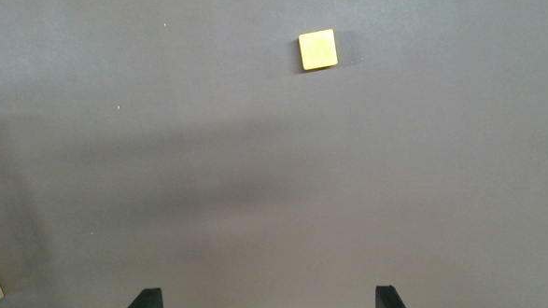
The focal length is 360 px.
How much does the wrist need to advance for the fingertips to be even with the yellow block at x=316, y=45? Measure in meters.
Approx. 0.375 meters.

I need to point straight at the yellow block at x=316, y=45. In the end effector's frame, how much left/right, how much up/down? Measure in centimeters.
Shift 4.8 centimeters right and 18.3 centimeters up.

